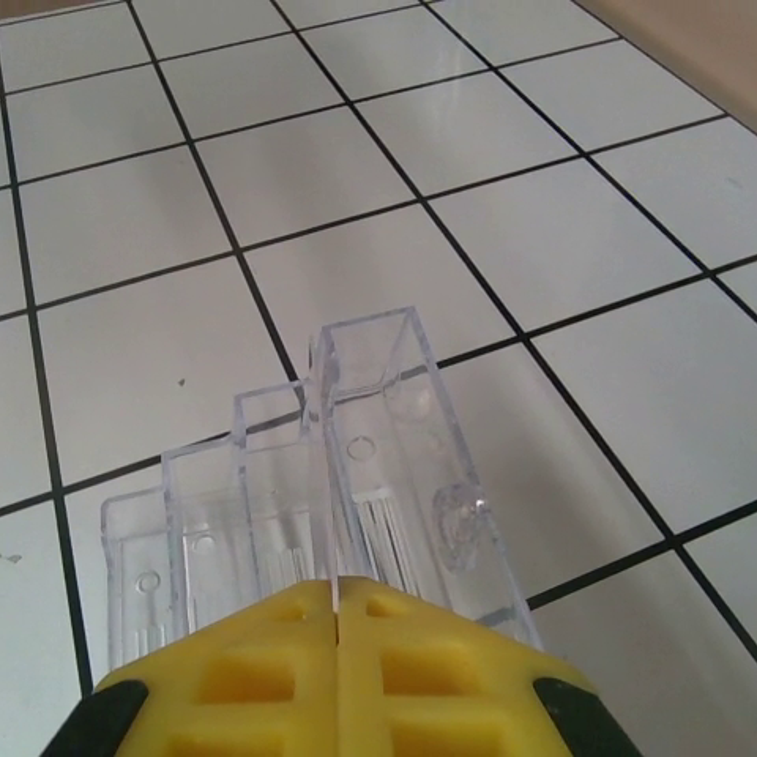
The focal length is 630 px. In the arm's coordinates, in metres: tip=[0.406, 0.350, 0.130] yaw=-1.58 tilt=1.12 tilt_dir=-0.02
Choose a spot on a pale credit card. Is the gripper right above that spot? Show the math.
Pale credit card: pixel (336, 589)
Spot straight below the gripper: (328, 738)
Gap right in the picture ≈ 0.000 m
Gap up in the picture ≈ 0.000 m
Picture right, in the arm's axes = (cos(yaw), sin(yaw)) = (cos(-1.58), sin(-1.58)) = (-0.009, -1.000)
Picture up, in the arm's axes = (-sin(yaw), cos(yaw)) = (1.000, -0.009)
Move = gap right × picture right + gap up × picture up = 0.000 × (-0.009, -1.000) + 0.000 × (1.000, -0.009) = (0.000, 0.000) m
Target = tip + move = (0.406, 0.350) + (0.000, 0.000) = (0.406, 0.350) m
Length of the move = √(0.000² + 0.000²) = 0.000 m
Lined up (within 0.02 m)? 0.000 < 0.02, so yes
